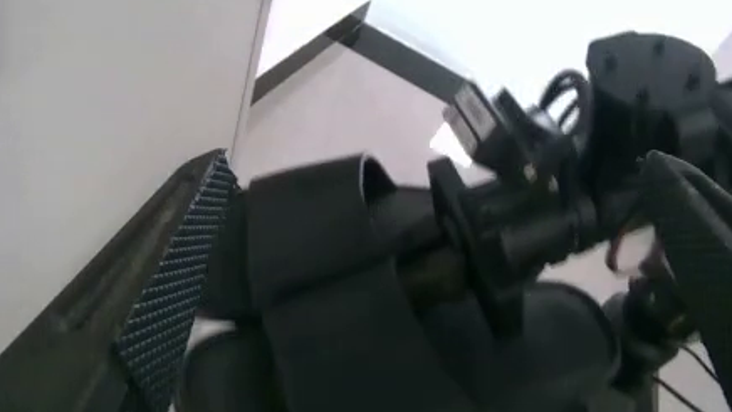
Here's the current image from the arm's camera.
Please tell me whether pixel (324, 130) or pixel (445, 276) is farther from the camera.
pixel (324, 130)
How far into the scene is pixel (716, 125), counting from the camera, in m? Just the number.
0.225
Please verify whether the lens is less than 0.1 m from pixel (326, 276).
no
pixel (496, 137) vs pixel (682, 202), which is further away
pixel (496, 137)
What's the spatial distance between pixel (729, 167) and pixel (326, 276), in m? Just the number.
0.199
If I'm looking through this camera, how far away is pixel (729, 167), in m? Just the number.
0.235
